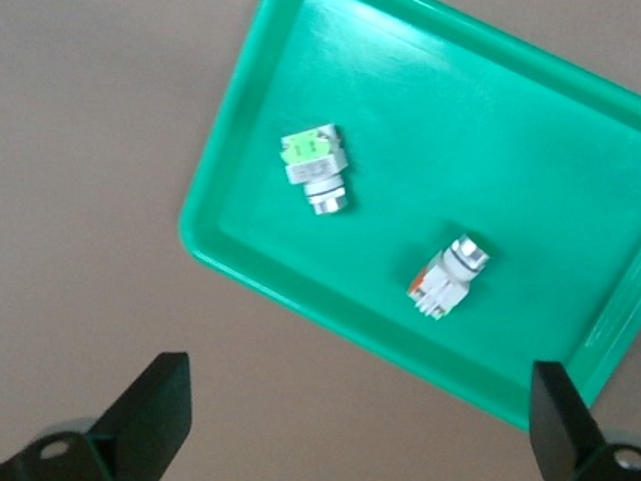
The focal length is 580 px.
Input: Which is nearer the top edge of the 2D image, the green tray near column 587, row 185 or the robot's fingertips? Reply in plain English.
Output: The green tray near column 587, row 185 is closer to the top edge than the robot's fingertips.
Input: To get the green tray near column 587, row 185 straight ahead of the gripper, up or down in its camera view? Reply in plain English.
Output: Head up to aim at the green tray near column 587, row 185.
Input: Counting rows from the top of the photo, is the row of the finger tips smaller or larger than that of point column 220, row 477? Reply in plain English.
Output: The row number is smaller for the finger tips.
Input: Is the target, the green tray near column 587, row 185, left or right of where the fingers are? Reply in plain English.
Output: Right, no doubt.
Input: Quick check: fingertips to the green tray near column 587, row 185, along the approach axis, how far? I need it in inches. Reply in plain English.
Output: Approx. 9.9 inches.
